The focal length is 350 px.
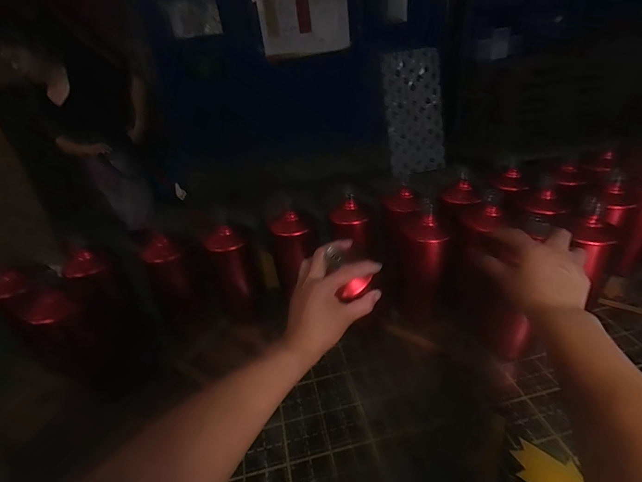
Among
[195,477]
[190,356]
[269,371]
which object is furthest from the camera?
[190,356]

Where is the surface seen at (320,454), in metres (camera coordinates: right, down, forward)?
(-0.001, 0.256, 0.422)

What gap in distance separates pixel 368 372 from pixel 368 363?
1.5 centimetres

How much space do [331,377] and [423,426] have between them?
0.140 meters

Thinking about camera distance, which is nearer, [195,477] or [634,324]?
[195,477]

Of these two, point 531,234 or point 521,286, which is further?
point 531,234

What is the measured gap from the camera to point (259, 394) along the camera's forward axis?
1.116 feet

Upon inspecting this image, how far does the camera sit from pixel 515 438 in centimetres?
41.5

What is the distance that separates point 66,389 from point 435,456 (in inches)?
20.38

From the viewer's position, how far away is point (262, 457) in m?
0.423

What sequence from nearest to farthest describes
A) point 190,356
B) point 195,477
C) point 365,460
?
point 195,477 < point 365,460 < point 190,356

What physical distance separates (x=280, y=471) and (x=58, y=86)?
1.748 meters

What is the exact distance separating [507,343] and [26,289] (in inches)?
26.81

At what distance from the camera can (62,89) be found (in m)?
1.477

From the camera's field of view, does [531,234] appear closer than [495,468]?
No

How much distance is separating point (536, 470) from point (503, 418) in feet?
0.194

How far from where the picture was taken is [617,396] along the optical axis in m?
0.248

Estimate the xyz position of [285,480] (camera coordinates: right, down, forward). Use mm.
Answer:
(-40, 272, 401)

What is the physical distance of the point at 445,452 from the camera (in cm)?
39.6

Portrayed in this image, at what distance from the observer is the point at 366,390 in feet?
1.595

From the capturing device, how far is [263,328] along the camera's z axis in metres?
0.644

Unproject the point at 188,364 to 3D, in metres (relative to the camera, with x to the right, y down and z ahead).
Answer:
(-0.217, 0.201, 0.575)

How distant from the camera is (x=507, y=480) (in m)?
0.379
